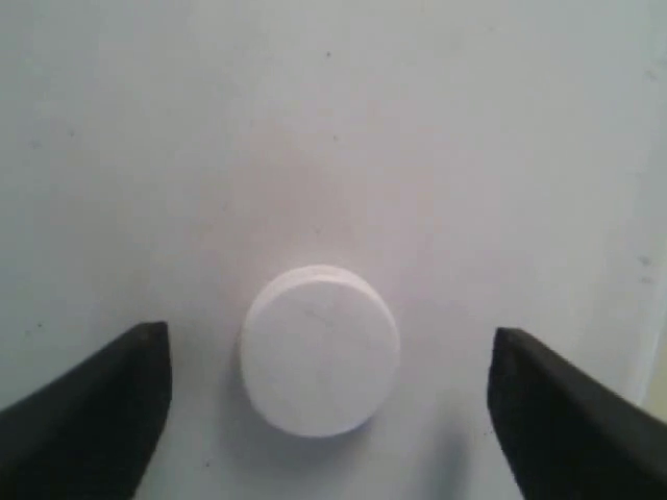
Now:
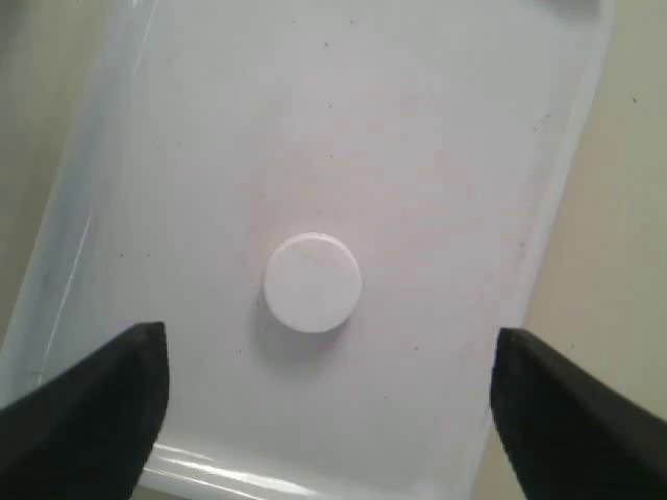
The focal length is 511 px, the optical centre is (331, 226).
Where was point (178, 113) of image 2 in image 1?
[65, 76]
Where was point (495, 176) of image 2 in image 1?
[602, 155]
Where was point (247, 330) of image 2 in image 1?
[216, 434]
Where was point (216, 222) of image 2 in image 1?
[149, 262]
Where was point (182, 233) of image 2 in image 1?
[92, 285]
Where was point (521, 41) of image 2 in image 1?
out of view
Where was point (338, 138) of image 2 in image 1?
[346, 106]
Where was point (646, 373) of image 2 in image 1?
out of view
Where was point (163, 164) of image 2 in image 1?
[45, 168]
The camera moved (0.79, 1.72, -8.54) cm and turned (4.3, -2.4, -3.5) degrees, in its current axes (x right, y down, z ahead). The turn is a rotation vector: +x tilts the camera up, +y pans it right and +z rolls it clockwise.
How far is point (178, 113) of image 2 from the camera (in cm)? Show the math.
Match in image 1: (65, 76)
Lens distortion: small
Corrected for the turn = (65, 76) rotated by (-4.3, 2.4, 3.5) degrees = (105, 105)
Disparity in x = 105 - 178 = -73 px
Pixels from centre = 105 - 331 = -226 px
Depth = (focal length · move right - pixels from centre · move ahead) / disparity = (511 · 0.79 - (-226) · (-8.54)) / (-73) = (403.69 - 1930.04) / (-73) = -1526.35 / (-73) = 20.9 cm
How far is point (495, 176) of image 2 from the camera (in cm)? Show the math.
Match in image 1: (602, 155)
Lens distortion: small
Corrected for the turn = (602, 155) rotated by (-4.3, 2.4, 3.5) degrees = (631, 210)
Disparity in x = 631 - 495 = 136 px
Pixels from centre = 631 - 331 = 300 px
Depth = (focal length · move right - pixels from centre · move ahead) / disparity = (511 · 0.79 - 300 · (-8.54)) / 136 = (403.69 - (-2562)) / 136 = 2965.69 / 136 = 21.8 cm
